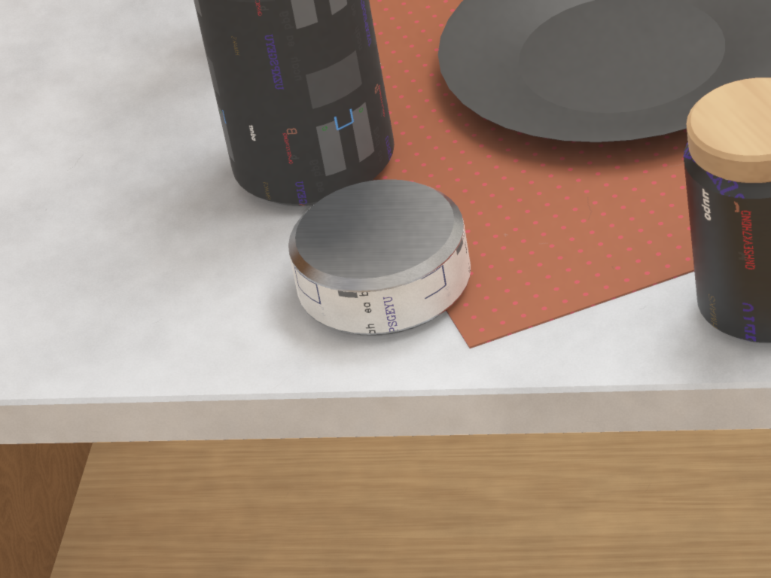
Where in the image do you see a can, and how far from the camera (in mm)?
(379, 257), 1262 mm

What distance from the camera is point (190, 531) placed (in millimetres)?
2339

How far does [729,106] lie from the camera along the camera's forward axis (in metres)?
1.19

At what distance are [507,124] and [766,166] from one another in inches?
8.98

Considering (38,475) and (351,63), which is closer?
(351,63)

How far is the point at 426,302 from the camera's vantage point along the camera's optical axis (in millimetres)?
1263

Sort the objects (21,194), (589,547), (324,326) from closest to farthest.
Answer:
(324,326), (21,194), (589,547)

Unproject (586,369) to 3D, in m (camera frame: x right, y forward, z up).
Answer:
(0.092, 1.233, -0.037)

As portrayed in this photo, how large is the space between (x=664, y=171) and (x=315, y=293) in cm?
19.7

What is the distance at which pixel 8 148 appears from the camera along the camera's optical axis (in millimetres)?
1444

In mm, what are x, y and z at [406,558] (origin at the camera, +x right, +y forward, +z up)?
(18, 2274, -229)

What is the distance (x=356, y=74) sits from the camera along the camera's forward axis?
132.3 centimetres

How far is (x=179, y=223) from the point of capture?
1.37 metres

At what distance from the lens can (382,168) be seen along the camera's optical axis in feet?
4.48

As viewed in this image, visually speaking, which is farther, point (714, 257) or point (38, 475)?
point (38, 475)

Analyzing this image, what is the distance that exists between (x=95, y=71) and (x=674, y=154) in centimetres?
34.2

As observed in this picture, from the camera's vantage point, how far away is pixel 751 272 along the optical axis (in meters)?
1.20

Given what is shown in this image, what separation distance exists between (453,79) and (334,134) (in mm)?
100
